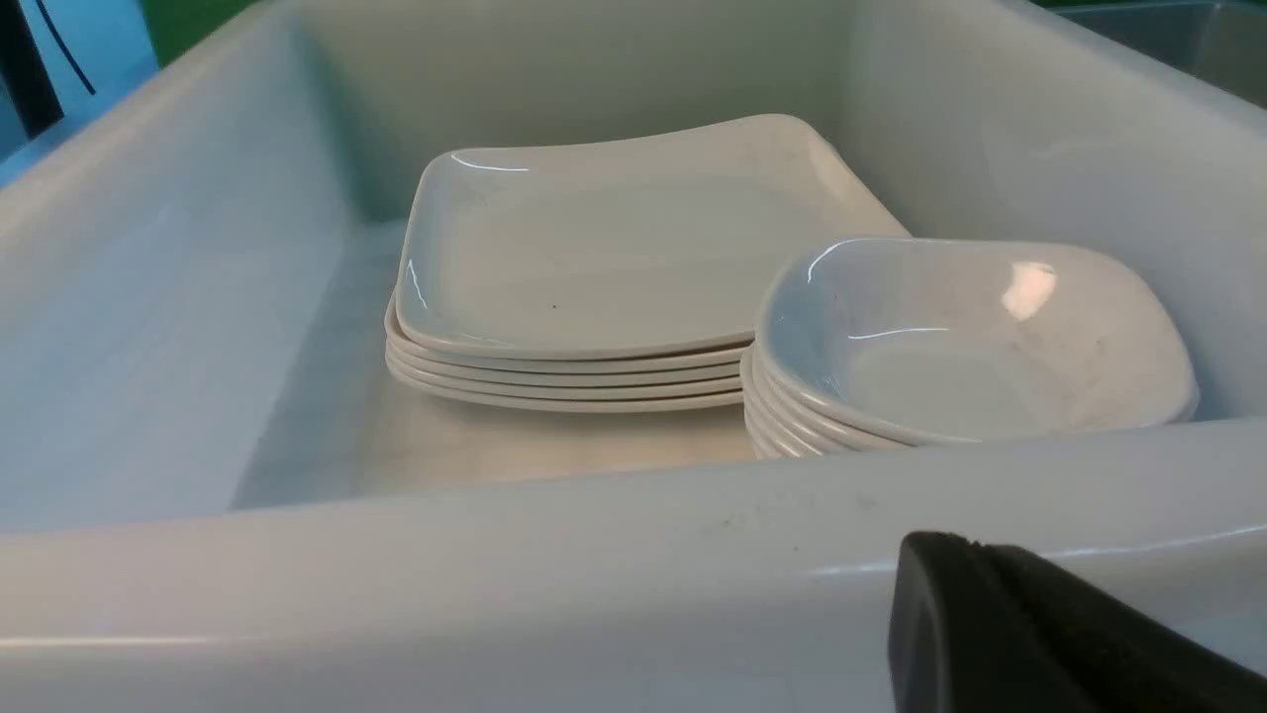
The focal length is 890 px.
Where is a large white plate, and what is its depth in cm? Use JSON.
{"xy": [596, 251], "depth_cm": 45.4}
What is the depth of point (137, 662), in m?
0.137
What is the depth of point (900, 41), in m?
0.491
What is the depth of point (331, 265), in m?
0.513
